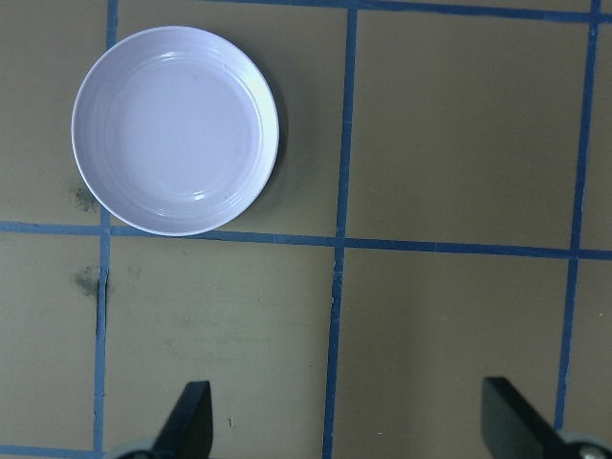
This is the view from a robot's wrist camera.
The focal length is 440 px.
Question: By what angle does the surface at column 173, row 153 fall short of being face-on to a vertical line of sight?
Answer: 1°.

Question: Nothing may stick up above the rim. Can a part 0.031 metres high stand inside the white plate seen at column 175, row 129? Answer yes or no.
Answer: No.

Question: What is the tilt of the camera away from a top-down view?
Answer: 3°.

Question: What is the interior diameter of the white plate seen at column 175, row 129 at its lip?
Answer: 0.189 metres.

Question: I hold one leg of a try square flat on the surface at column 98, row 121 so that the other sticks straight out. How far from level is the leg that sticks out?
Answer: 61°.

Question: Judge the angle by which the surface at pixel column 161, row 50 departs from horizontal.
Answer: 37°.

